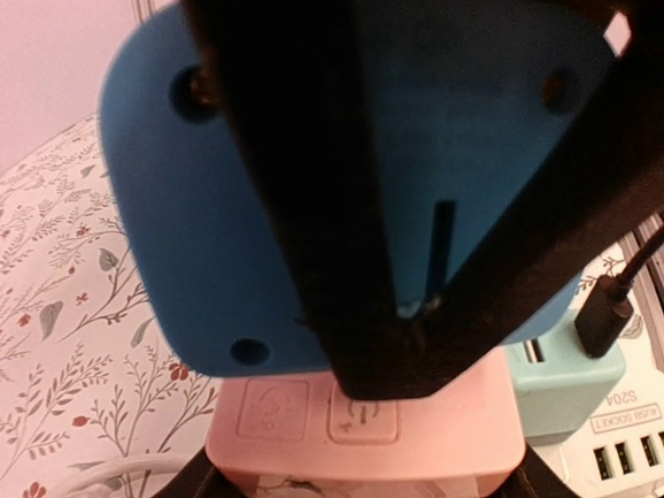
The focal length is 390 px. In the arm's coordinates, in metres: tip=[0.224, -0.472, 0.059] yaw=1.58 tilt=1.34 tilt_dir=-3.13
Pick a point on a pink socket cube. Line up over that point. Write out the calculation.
Pink socket cube: pixel (368, 428)
Where the gripper would land: (365, 440)
Offset right in the image ≈ 0.002 m
Offset up in the image ≈ -0.012 m, ignoring height (the point only appears above the landing spot because of the viewpoint)
Image right, in the arm's axes = (cos(yaw), sin(yaw)) = (cos(1.58), sin(1.58)) = (-0.009, 1.000)
Image up, in the arm's axes = (-sin(yaw), cos(yaw)) = (-1.000, -0.009)
Move = offset right * image right + offset up * image up = 0.002 * (-0.009, 1.000) + (-0.012) * (-1.000, -0.009) = (0.012, 0.002) m
Target = tip + move = (0.224, -0.472) + (0.012, 0.002) = (0.236, -0.470) m
Length of the move = sqrt(0.012^2 + 0.002^2) = 0.012 m
Lined up before moving (within 0.02 m)? 0.012 < 0.02, so yes
